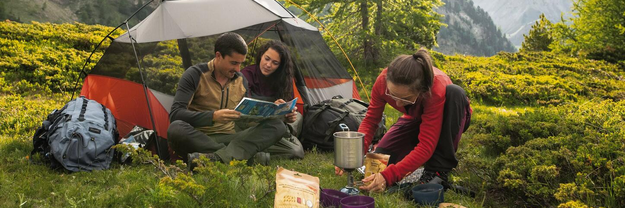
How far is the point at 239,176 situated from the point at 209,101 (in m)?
1.35

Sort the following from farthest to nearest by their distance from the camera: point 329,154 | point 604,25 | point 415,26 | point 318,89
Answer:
point 604,25 > point 415,26 > point 318,89 > point 329,154

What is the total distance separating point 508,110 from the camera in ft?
25.0

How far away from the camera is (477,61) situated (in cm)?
1353

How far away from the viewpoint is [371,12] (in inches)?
431

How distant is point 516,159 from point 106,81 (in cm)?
449

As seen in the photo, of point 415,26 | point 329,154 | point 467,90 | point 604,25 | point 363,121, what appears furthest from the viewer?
point 604,25

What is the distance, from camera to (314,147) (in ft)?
15.0

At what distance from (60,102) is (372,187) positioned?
18.3ft

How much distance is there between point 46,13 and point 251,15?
224 ft

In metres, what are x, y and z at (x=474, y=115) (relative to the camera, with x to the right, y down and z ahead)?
(2.69, 0.18, 6.99)

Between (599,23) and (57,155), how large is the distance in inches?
649

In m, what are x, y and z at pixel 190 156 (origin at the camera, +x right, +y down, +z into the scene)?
(-1.01, 0.43, 3.35)

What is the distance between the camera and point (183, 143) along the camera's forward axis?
3639mm

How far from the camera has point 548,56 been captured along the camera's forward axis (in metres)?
14.4

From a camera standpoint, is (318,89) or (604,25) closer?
(318,89)

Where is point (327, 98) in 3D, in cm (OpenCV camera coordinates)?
(20, -8, 550)

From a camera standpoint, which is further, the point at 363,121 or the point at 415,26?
the point at 415,26

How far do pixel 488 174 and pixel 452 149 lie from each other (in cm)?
38

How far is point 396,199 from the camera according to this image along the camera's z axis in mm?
2817

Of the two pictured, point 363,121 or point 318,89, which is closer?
point 363,121

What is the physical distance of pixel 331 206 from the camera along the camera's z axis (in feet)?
8.92

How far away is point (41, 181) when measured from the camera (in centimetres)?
310
